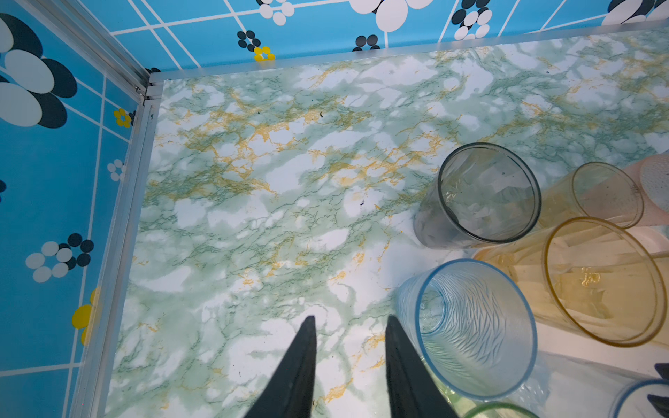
With pixel x increasing to the right, is the translucent amber tumbler seen at [600, 263]'s x-coordinate minus the image centre's x negative or positive?
positive

To stop the frosted blue tumbler seen at [465, 317] from being pushed sideways into the translucent amber tumbler seen at [600, 263], which side of the frosted blue tumbler seen at [465, 317] should a stopper go on, left or right, as the camera sees it?
right

Would the centre of the photo get closer to the frosted blue tumbler seen at [465, 317] if the frosted blue tumbler seen at [465, 317] were nudged slightly rightward?
no

